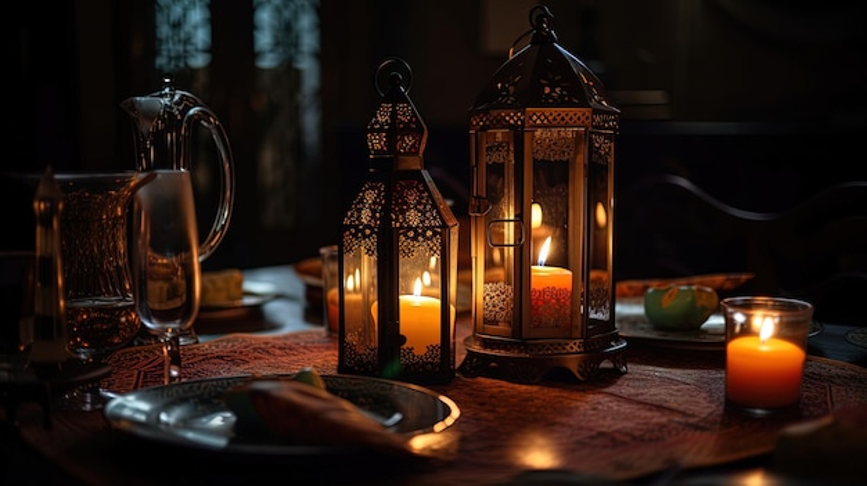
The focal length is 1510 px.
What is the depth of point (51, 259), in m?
1.087
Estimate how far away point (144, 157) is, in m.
1.297
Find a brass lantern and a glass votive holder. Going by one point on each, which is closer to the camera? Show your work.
Brass lantern: at (543, 216), depth ≈ 127.0 cm
Glass votive holder: at (765, 353), depth ≈ 112.6 cm
Depths: 112.6 < 127.0
Closer to the camera: glass votive holder
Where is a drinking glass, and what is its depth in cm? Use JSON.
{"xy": [94, 272], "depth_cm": 124.3}
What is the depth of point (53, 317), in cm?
109.0
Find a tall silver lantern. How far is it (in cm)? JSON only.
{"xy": [396, 252], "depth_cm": 122.7}
